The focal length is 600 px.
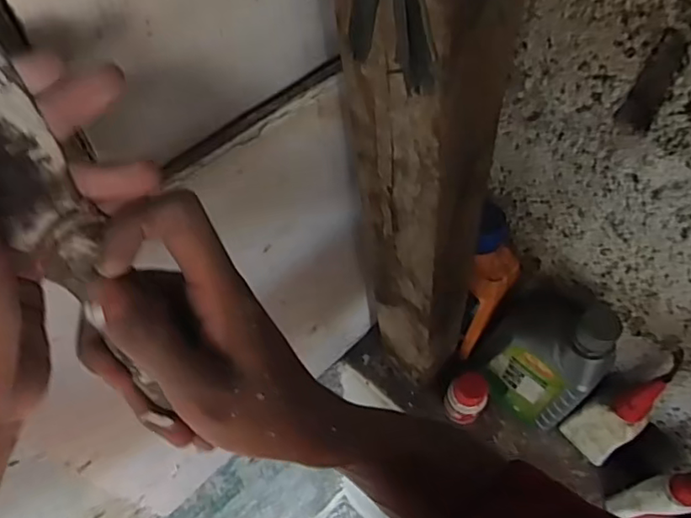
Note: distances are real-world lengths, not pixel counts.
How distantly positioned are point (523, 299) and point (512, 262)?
0.241ft

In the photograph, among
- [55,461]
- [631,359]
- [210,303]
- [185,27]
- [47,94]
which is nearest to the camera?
[47,94]

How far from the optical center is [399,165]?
336 mm

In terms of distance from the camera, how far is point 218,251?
9.14 inches

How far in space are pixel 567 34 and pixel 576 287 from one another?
243mm

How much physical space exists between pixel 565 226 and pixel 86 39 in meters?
0.390

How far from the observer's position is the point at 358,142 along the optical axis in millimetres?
355

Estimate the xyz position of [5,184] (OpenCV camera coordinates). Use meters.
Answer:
(-0.115, -0.025, 0.202)

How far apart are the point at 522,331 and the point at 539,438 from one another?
0.599 feet

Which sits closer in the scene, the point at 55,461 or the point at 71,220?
the point at 71,220

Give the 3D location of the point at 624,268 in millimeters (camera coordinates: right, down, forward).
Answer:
(220, 8, 472)

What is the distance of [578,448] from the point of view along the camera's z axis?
64.3 cm

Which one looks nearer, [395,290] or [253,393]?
[253,393]

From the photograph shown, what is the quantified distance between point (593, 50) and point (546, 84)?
1.93 inches

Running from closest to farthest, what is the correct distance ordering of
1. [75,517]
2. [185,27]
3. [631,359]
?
[185,27] < [75,517] < [631,359]

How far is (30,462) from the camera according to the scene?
0.380 m

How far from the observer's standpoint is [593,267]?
50.2 cm

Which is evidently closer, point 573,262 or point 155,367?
point 155,367

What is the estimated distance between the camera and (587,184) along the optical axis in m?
0.446

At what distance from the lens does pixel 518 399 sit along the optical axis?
62.4 centimetres

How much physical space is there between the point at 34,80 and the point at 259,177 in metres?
0.155

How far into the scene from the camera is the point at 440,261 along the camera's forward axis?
1.326ft

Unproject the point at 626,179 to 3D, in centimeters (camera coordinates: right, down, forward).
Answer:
(19.4, -5.5, 41.5)
